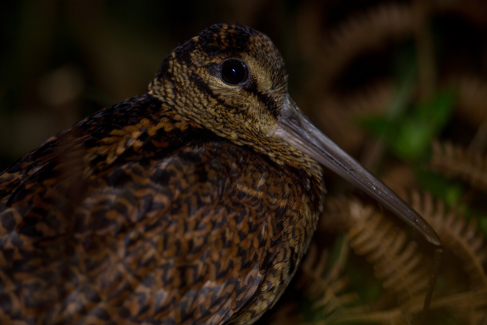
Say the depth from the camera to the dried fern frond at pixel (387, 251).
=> Roughly 23.9 centimeters from the viewpoint.
